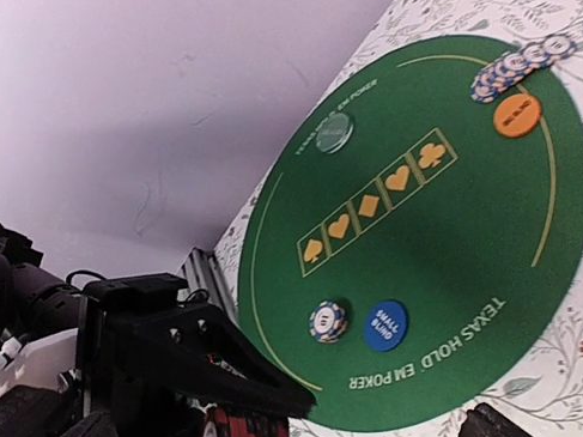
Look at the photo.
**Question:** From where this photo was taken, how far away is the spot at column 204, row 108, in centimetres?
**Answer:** 64.9 cm

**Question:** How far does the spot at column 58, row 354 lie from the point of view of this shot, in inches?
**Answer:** 5.6 in

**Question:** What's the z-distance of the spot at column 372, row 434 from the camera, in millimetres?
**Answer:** 324 mm

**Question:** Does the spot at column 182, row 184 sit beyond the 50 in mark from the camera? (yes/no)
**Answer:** No

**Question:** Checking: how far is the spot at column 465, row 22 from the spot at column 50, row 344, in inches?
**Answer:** 21.1 in

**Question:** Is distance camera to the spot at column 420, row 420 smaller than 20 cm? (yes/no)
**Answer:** No

